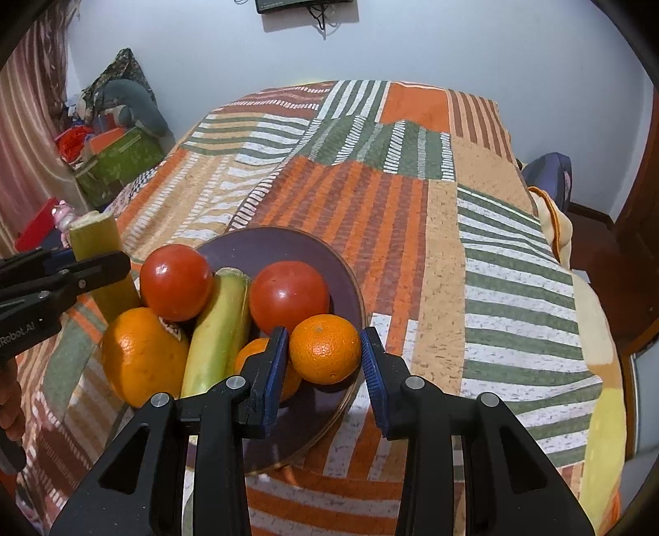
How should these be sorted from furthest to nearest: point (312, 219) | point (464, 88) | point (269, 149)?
1. point (464, 88)
2. point (269, 149)
3. point (312, 219)

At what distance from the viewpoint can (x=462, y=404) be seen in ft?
0.21

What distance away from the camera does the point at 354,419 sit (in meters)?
0.12

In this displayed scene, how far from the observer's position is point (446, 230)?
0.700ft

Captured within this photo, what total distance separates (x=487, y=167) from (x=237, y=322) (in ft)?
1.15

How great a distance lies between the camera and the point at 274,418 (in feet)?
0.25

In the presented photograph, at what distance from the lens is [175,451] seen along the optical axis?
0.05 metres

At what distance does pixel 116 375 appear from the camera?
105 mm

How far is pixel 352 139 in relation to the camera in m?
0.31

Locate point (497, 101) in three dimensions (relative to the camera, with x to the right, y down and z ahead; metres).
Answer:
(0.816, -0.800, 0.762)

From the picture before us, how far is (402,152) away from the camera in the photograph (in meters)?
0.29

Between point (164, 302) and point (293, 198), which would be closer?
point (164, 302)

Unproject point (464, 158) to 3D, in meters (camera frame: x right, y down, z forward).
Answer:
(0.192, -0.155, 0.278)

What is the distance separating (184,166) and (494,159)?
46.2cm

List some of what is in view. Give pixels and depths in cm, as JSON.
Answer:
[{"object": "plate", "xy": [289, 248], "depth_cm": 19.8}, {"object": "small orange", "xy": [325, 347], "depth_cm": 11.3}]

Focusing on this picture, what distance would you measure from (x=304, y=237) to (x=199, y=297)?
9.5cm

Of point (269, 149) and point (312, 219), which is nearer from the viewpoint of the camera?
point (312, 219)

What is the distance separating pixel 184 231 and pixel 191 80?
128.8 centimetres
